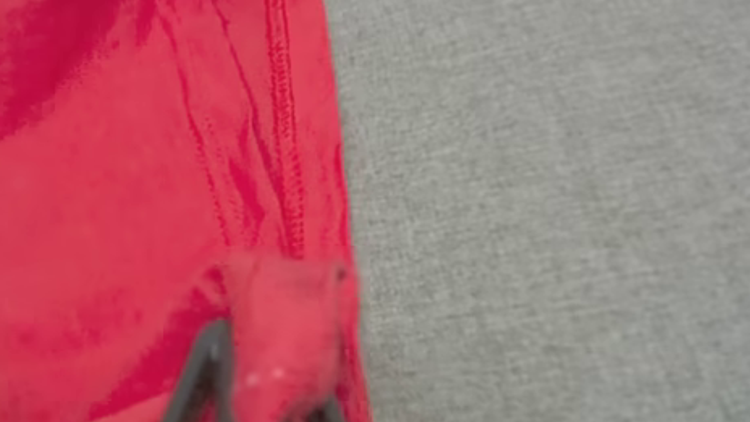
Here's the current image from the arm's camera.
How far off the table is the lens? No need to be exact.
151 millimeters.
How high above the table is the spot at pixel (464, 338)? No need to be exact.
0 millimeters.
